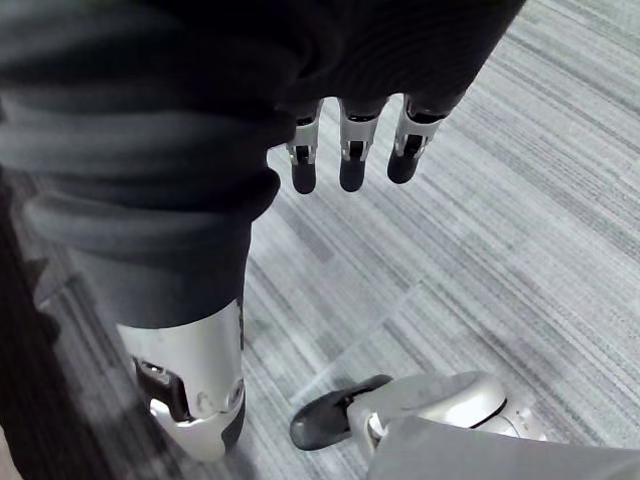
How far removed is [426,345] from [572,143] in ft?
1.583

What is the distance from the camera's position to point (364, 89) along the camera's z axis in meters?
0.074

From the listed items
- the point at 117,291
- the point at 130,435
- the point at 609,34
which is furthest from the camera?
the point at 609,34

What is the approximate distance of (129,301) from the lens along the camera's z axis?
71mm

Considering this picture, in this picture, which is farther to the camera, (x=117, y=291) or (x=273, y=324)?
(x=273, y=324)

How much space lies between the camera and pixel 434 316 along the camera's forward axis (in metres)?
0.516

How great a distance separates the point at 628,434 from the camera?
42.2 cm

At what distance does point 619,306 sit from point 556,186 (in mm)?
225

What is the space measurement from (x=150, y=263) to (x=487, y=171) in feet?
2.160

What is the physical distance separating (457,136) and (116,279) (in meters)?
0.688

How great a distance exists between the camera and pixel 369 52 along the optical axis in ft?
0.206

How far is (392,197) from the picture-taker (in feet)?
1.976

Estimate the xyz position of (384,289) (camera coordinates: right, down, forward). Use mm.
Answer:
(115, 88, 541)

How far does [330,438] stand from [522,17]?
38.32 inches

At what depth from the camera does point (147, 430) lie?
1.629 ft

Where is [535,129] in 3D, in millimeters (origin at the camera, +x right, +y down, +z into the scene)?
(425, -218, 615)

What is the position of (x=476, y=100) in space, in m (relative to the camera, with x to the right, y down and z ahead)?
(0.328, -0.293, 0.655)

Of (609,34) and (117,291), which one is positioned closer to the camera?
(117,291)

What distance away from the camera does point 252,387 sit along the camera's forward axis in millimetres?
511

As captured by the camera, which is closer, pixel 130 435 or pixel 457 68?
pixel 457 68

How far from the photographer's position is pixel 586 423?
0.436 m

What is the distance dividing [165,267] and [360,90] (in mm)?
60

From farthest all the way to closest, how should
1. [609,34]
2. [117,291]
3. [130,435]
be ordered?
[609,34] > [130,435] > [117,291]
